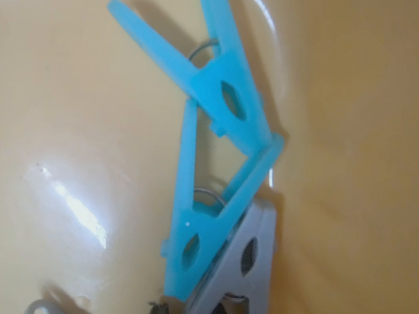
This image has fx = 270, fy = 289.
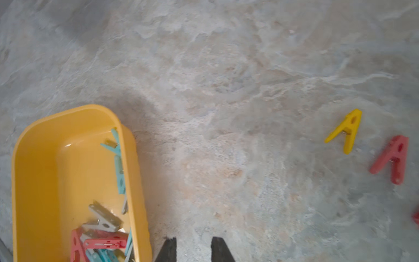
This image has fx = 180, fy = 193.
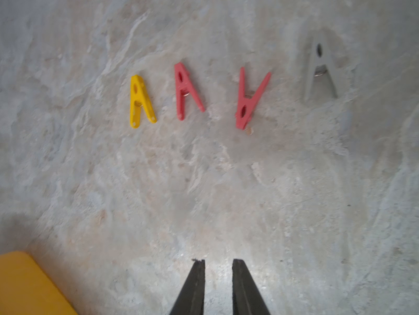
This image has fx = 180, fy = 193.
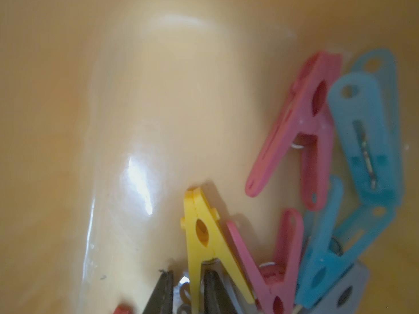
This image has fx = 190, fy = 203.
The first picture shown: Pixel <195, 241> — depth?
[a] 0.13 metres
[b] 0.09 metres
b
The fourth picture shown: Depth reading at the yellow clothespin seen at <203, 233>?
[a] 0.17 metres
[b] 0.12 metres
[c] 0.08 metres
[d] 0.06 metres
c
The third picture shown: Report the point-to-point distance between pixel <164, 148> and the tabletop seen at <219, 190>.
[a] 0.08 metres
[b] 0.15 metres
a
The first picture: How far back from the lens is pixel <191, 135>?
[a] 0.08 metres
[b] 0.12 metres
a
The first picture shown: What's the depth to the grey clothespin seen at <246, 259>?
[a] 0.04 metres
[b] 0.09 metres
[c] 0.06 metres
b
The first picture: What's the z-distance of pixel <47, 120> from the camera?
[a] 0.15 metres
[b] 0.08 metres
b
